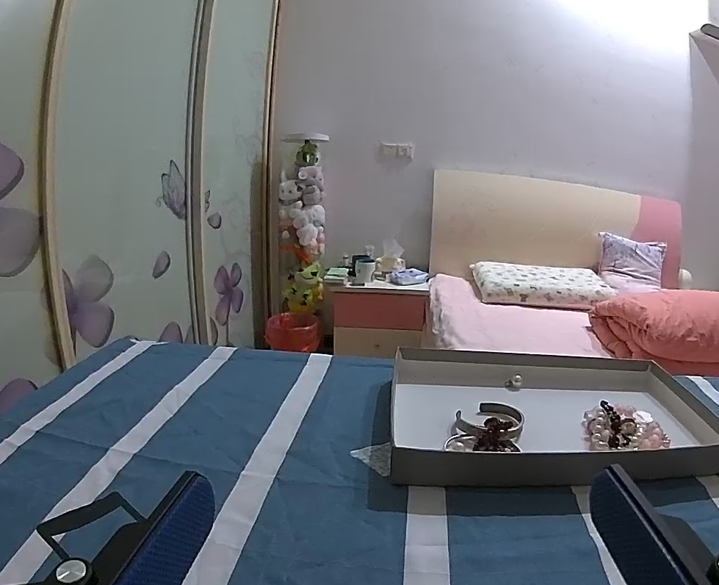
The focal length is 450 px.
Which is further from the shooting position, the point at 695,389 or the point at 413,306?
the point at 413,306

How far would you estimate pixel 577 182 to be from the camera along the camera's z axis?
2222mm

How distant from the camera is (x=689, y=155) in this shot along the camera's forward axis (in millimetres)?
2095

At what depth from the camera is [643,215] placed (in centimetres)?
214.7

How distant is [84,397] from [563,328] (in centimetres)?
163.5

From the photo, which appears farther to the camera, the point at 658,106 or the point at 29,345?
the point at 658,106

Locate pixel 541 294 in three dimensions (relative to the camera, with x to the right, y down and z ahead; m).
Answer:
(0.794, -0.003, 1.878)

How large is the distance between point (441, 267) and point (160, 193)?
4.785ft

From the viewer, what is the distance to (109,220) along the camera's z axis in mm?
1089

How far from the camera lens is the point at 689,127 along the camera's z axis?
2060 mm

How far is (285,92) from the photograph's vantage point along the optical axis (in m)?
2.274

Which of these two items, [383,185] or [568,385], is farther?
[383,185]

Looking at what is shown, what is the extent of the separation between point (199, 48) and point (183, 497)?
1.724 m

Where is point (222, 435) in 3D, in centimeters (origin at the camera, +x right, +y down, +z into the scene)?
(-12.3, 12.3, 37.5)

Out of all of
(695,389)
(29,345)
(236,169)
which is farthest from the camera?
(236,169)

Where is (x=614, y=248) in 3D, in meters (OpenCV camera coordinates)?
(1.325, -0.260, 2.110)

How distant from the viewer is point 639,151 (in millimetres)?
2138

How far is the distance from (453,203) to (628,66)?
4.506 feet

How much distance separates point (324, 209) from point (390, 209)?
34.8cm

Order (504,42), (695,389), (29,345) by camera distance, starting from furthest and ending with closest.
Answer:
(504,42), (29,345), (695,389)

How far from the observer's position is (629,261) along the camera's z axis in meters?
2.087

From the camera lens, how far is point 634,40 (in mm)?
1994

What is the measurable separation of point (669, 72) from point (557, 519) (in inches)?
112.10
